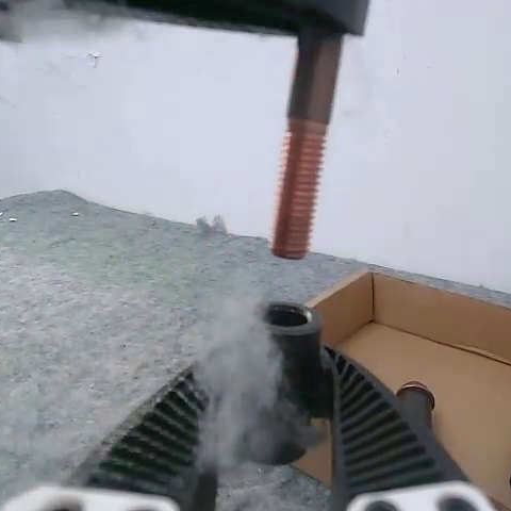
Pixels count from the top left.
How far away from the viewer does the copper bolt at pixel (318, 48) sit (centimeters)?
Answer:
It's 9.6 cm away.
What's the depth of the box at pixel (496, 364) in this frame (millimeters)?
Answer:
I'd estimate 300 mm.
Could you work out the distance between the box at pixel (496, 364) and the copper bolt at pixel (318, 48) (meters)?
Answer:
I get 0.258 m.
